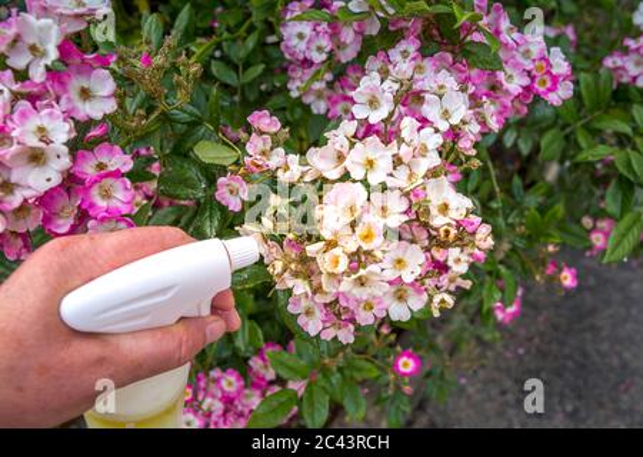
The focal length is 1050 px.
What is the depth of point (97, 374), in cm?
55.0
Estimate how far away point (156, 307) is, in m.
0.553
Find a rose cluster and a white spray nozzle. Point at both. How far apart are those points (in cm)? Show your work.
Rose cluster: at (366, 223), depth ≈ 57.5 cm
White spray nozzle: at (157, 287), depth ≈ 54.7 cm
Offset in the image plane ≈ 11.5 cm
Depth offset = 57.5 - 54.7 = 2.8 cm
Distance = √(offset in the image plane² + depth offset²) = √(11.5² + 2.8²) = 11.8 cm
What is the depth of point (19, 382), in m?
0.537
